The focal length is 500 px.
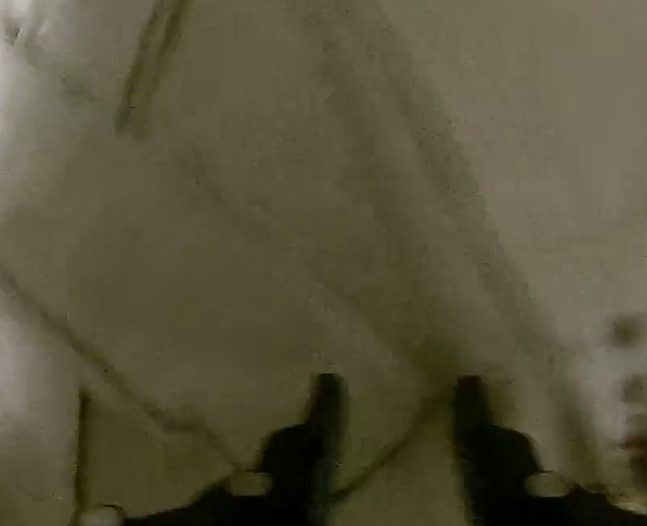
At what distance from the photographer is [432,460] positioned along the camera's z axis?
10.7 centimetres

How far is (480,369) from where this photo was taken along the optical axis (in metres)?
0.101

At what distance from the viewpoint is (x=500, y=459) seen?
80 millimetres

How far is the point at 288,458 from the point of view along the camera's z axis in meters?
0.088

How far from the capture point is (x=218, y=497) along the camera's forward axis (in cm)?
7.8
